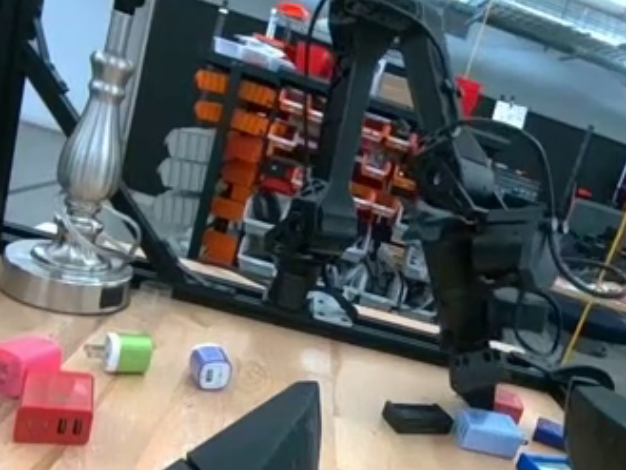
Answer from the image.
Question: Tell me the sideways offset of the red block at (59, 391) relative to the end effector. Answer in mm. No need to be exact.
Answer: 221 left

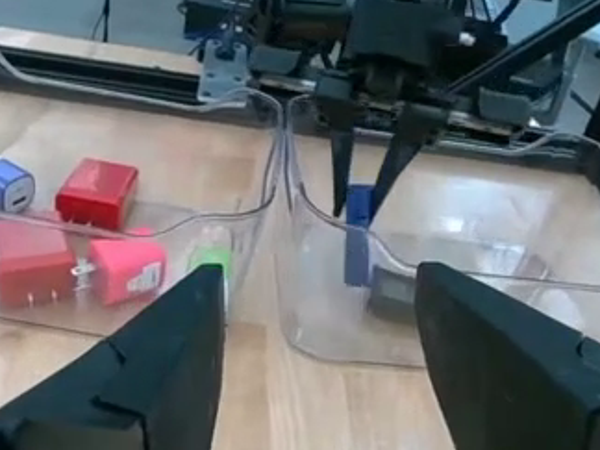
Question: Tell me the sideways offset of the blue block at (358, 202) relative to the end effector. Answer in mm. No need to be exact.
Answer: 51 right

